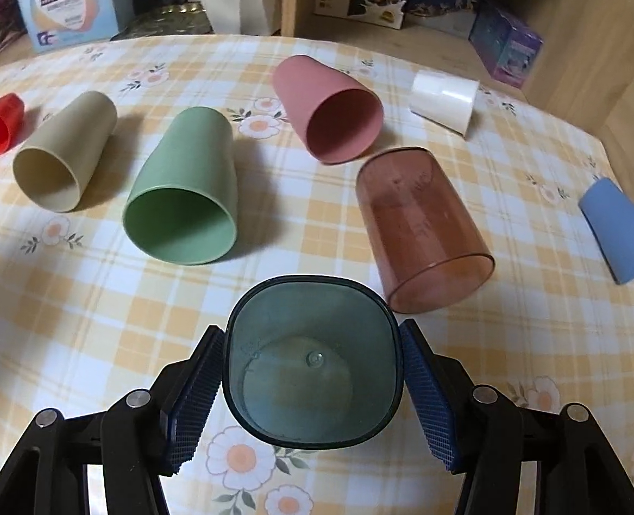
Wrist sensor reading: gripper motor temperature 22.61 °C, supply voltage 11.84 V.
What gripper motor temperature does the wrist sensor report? The reported gripper motor temperature is 22.61 °C.
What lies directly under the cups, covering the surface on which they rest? A checked, floral tablecloth
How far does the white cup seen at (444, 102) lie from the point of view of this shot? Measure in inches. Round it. 12 in.
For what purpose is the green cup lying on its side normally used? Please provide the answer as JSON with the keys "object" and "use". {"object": "green cup", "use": "holding liquids for drinking"}
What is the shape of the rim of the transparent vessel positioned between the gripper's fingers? A square with rounded corners
